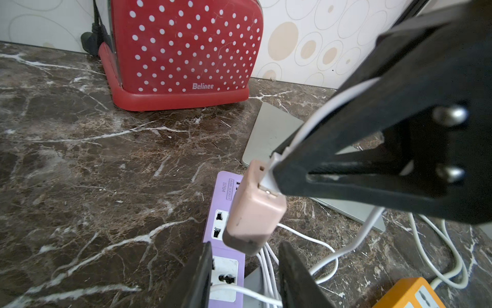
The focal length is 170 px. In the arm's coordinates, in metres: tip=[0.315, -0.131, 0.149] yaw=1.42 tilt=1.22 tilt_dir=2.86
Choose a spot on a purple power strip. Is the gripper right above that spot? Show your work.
Purple power strip: pixel (228, 181)
Where the gripper would land: (202, 286)
Gap right in the picture ≈ 0.014 m
Gap up in the picture ≈ 0.114 m
Picture right, in the arm's axes = (cos(yaw), sin(yaw)) = (cos(1.42), sin(1.42)) = (0.150, 0.989)
Picture up, in the arm's axes = (-sin(yaw), cos(yaw)) = (-0.989, 0.150)
Move = gap right * picture right + gap up * picture up = 0.014 * (0.150, 0.989) + 0.114 * (-0.989, 0.150) = (-0.111, 0.031) m
Target = tip + move = (0.315, -0.131) + (-0.111, 0.031) = (0.204, -0.100) m
Distance to move = sqrt((-0.111)^2 + 0.031^2) = 0.115 m
Lined up (within 0.02 m)? 0.115 >= 0.02, so no
